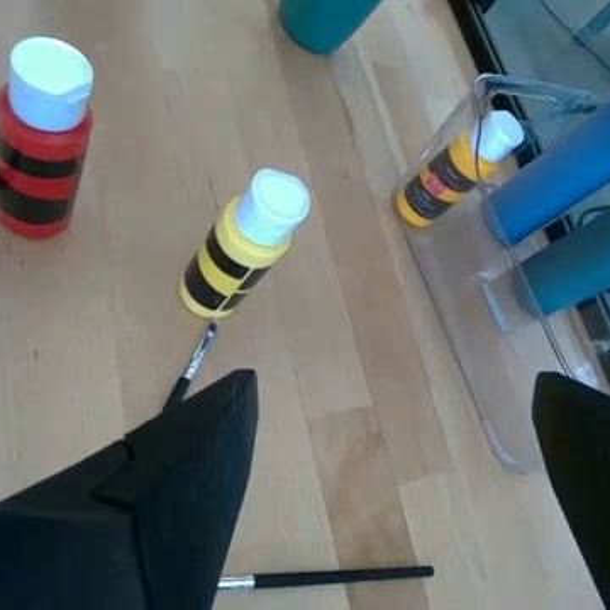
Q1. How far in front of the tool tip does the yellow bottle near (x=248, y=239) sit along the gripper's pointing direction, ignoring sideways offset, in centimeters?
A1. I'd say 13.7cm.

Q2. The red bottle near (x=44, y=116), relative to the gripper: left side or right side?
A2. Easy: left.

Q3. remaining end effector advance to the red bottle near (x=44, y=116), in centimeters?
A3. Around 11.9cm to go.

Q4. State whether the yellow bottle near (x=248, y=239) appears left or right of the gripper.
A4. The answer is left.

